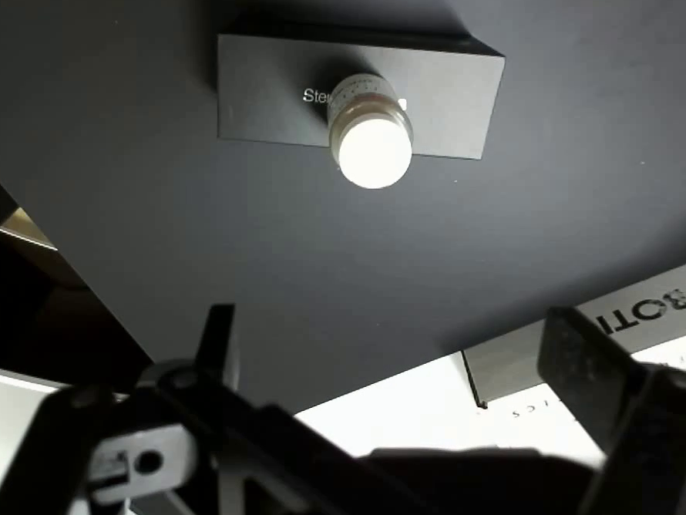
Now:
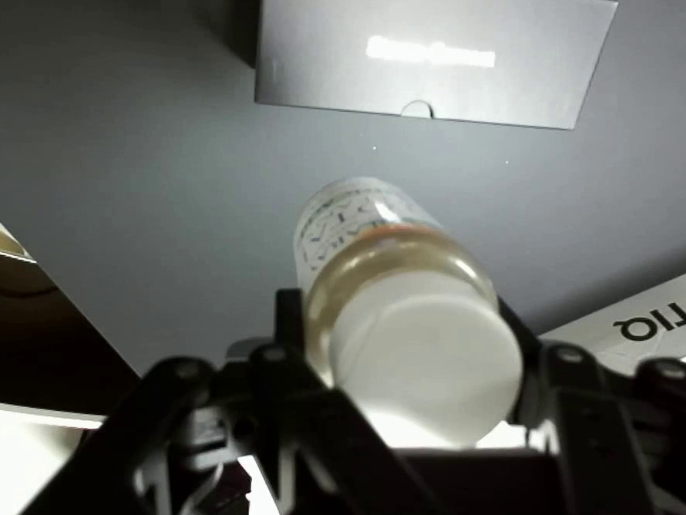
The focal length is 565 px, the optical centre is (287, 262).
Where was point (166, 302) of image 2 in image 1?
[170, 295]
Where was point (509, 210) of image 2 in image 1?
[462, 223]
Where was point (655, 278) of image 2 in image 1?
[604, 287]
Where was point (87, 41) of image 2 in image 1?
[101, 84]
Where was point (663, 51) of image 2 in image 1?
[588, 87]
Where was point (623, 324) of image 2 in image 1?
hidden
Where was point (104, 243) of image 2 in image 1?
[118, 244]
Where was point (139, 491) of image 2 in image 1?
on the gripper
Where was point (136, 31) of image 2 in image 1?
[139, 76]
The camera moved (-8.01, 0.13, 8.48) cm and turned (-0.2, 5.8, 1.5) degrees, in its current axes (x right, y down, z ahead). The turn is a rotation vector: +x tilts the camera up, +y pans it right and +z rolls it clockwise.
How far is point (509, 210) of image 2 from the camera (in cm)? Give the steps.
Same point in image 1: (462, 223)
Lens distortion: small
Corrected for the turn = (462, 223) rotated by (0.2, -5.8, -1.5) degrees = (400, 218)
Parallax in x = 400 - 509 = -109 px
Pixels from centre = 400 - 287 = 113 px
Depth = (focal length × move right - pixels from centre × move ahead) / parallax = (565 × (-8.01) - 113 × 8.48) / (-109) = (-4525.65 - 958.24) / (-109) = -5483.89 / (-109) = 50.3 cm
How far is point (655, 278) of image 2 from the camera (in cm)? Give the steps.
Same point in image 1: (604, 287)
Lens distortion: small
Corrected for the turn = (604, 287) rotated by (0.2, -5.8, -1.5) degrees = (533, 277)
Parallax in x = 533 - 655 = -122 px
Pixels from centre = 533 - 287 = 246 px
Depth = (focal length × move right - pixels from centre × move ahead) / parallax = (565 × (-8.01) - 246 × 8.48) / (-122) = (-4525.65 - 2086.08) / (-122) = -6611.73 / (-122) = 54.2 cm
